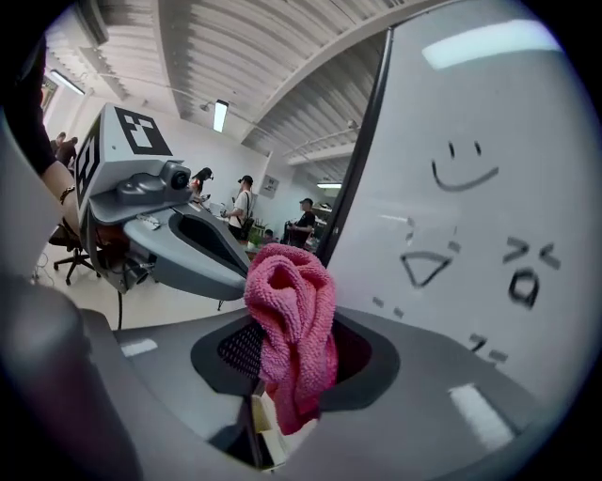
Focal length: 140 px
How much deeper does point (x=233, y=152) sit in the image than the pink cloth at (x=290, y=323)? -> 2.68 meters
Is it point (x=212, y=149) or point (x=265, y=283) that's farther from the camera? -> point (x=212, y=149)
Compare point (x=212, y=342) with point (x=276, y=186): which one is closer to the camera? -> point (x=212, y=342)
Depth of point (x=194, y=162) minus depth of point (x=232, y=331)? -> 2.35 meters
Could you work out the distance between point (x=232, y=331) and the pink cloth at (x=290, y=323)? -> 0.03 meters
